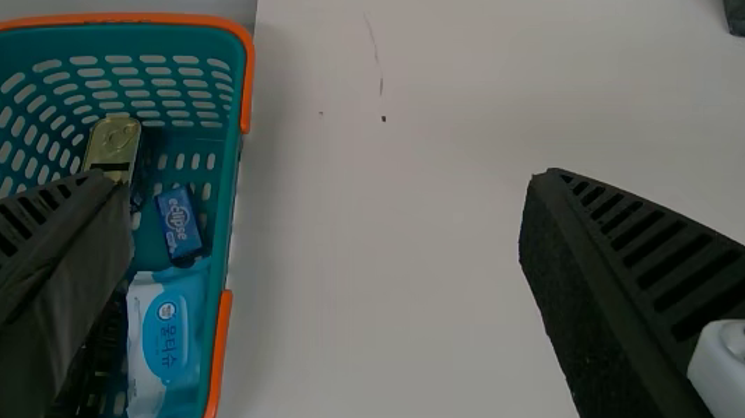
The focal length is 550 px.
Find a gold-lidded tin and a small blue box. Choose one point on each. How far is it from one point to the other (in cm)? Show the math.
Gold-lidded tin: pixel (116, 141), depth ≈ 58.8 cm
Small blue box: pixel (178, 224), depth ≈ 57.1 cm
Difference in the image plane ≈ 11.3 cm
Depth difference = 58.8 - 57.1 = 1.7 cm
Distance = √(difference in the image plane² + depth difference²) = √(11.3² + 1.7²) = 11.4 cm
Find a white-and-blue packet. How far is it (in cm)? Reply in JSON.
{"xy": [164, 347], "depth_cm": 48.7}
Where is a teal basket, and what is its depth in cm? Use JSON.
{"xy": [225, 215], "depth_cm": 40.6}
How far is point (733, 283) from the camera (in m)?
0.076
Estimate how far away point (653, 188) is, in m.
0.474
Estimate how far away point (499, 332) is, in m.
0.419
